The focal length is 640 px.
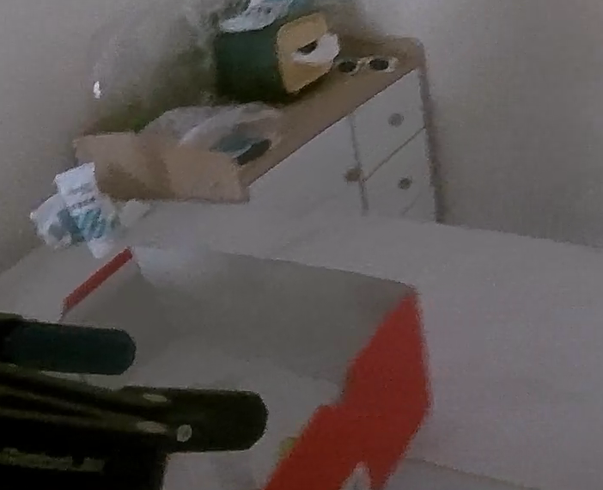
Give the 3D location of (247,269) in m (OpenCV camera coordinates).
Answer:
(-0.041, 0.018, 0.493)

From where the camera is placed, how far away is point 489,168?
1.298 meters

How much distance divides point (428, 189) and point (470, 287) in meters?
0.796

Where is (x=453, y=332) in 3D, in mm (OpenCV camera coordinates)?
(128, 73, 526)

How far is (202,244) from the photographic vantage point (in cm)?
76.6

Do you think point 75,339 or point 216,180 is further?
point 216,180

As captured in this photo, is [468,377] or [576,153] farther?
[576,153]

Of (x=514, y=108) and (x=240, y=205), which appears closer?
(x=240, y=205)

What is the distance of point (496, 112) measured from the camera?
1.229 meters

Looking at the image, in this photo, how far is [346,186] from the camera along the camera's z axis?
1.065 metres

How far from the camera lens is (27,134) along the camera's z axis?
3.054ft

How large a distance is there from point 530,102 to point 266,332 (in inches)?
34.86

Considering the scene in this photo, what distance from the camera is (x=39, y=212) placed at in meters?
0.853

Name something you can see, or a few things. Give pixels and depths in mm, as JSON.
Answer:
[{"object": "box", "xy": [334, 486], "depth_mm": 344}]

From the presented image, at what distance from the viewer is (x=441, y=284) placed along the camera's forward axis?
588mm

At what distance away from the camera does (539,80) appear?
1145 mm

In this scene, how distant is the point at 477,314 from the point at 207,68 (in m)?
0.745

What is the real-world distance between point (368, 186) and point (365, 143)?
0.078 m
